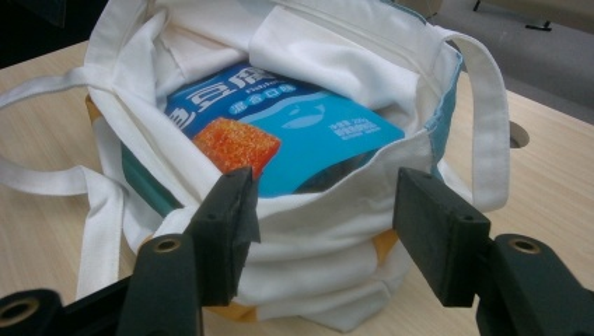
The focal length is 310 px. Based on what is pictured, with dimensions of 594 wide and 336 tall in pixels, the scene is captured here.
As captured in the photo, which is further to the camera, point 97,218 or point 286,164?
point 97,218

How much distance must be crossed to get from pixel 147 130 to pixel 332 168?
0.129 meters

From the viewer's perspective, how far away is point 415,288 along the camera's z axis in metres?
0.232

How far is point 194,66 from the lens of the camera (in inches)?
11.45

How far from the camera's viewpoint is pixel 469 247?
71mm

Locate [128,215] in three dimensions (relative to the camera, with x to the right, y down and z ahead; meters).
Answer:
(-0.126, 0.035, 0.226)

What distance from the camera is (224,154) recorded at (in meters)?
0.211

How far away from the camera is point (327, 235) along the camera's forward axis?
0.537 ft

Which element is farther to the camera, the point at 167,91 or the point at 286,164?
the point at 167,91

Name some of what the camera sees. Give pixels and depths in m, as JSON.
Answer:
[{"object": "packet", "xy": [308, 133], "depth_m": 0.205}]

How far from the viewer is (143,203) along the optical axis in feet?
0.761

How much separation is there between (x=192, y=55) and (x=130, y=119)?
111 millimetres

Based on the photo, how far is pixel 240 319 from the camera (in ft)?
0.590

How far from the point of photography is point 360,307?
204 mm

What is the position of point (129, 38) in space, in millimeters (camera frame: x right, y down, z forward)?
(-155, -120, 281)

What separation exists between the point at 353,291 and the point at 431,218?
12.9cm

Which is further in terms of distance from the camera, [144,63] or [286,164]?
[144,63]

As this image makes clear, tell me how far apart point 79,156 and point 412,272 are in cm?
34.7
